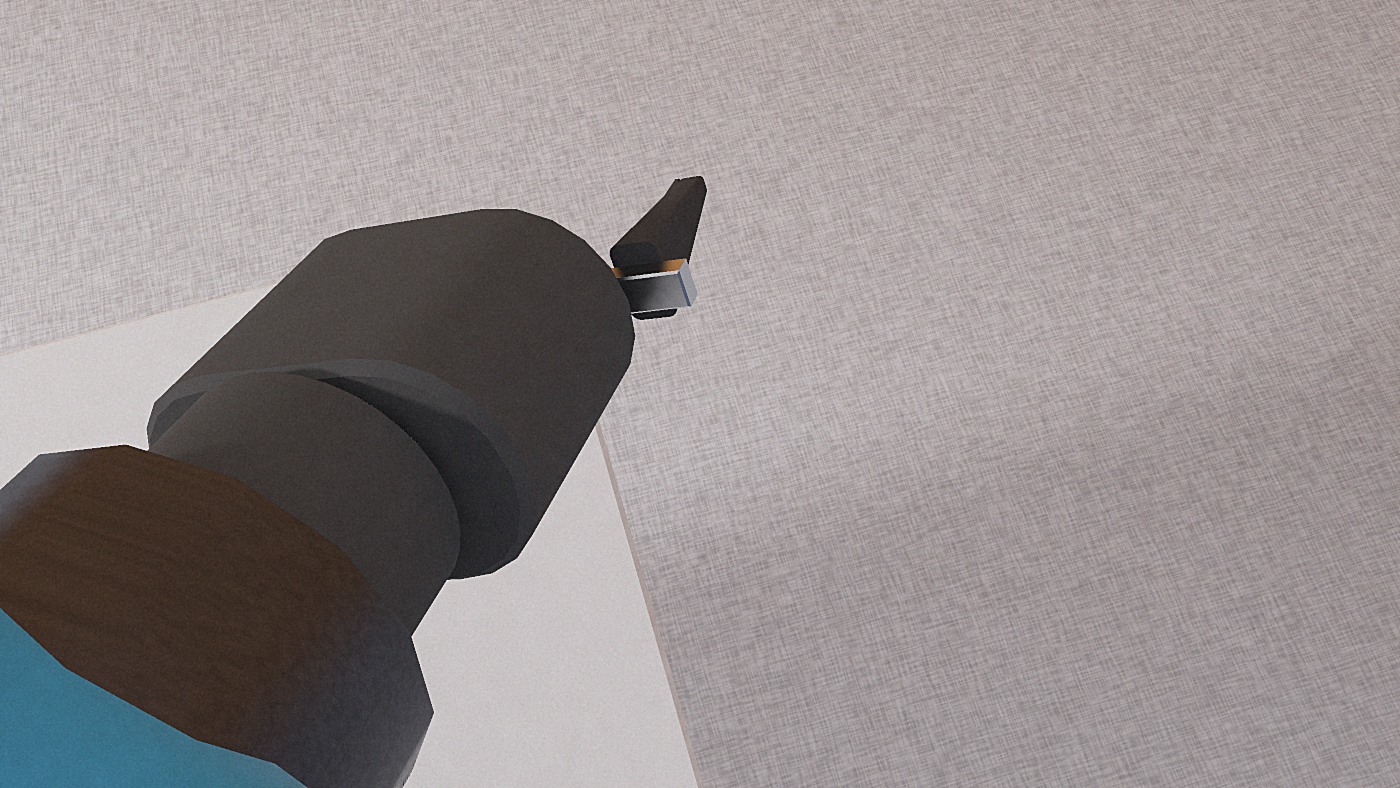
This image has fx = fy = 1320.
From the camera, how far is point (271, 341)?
I'd say 9.7in.

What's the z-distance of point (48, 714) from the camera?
5.9in, roughly.

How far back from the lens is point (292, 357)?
The camera is 9.4in from point (292, 357).

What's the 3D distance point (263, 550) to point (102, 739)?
Straight line: 1.6in.

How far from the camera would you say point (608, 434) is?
The camera is 48.4in from point (608, 434).

